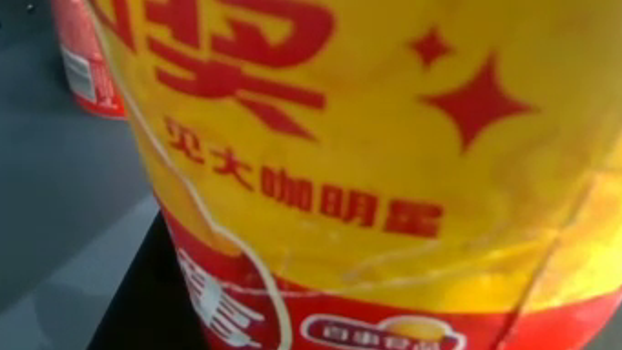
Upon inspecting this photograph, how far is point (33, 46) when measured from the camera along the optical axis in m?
0.40

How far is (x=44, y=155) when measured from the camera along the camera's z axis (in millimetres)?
344

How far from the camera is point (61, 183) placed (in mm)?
336

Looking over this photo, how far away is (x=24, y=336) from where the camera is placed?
0.916 ft

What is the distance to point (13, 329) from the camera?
0.28 m

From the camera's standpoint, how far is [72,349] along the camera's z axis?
0.917 ft

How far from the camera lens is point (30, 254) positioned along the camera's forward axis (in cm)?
30.5

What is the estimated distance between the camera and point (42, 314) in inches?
11.30

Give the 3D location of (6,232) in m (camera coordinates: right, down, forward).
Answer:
(-0.153, 0.029, 0.310)

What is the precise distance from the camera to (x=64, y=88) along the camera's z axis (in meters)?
0.38
